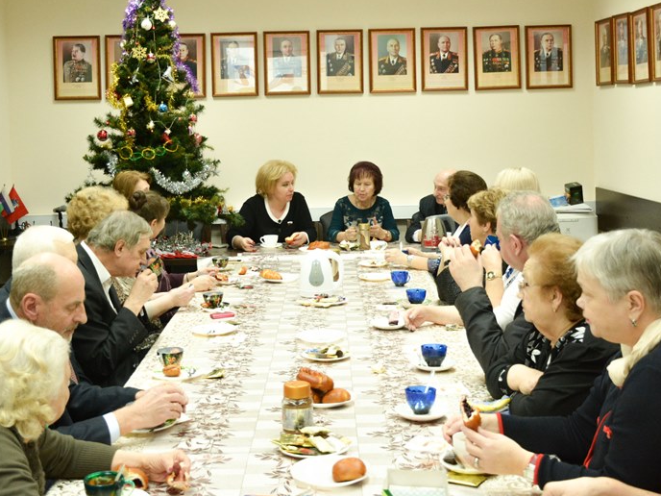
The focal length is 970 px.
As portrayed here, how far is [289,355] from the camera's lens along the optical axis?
351 centimetres

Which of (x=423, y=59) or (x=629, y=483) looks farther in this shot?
(x=423, y=59)

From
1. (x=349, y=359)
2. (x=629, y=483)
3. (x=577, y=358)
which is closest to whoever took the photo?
(x=629, y=483)

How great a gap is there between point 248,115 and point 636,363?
21.8ft

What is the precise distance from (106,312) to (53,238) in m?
0.47

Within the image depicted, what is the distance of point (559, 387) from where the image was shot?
268 cm

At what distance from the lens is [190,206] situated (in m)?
7.10

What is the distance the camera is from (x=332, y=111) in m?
8.54

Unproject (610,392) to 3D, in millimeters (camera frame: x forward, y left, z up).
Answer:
(2333, -675, -348)

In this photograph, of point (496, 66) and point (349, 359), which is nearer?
point (349, 359)

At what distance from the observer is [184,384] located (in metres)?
3.15

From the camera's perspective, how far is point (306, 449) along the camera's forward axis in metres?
2.45

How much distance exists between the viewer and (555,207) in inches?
320

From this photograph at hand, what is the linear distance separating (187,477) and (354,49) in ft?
21.6

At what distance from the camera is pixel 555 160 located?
28.2 feet

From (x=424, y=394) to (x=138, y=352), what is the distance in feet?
6.15

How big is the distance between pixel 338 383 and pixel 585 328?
2.69ft

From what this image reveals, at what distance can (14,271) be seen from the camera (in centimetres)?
303

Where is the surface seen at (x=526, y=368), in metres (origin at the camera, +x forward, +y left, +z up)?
(2.88, -0.58, -0.36)

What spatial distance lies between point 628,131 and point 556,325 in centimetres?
523

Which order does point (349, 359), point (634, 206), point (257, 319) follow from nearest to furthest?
point (349, 359) < point (257, 319) < point (634, 206)

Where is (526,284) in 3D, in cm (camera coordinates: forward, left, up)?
(285, -57, -11)
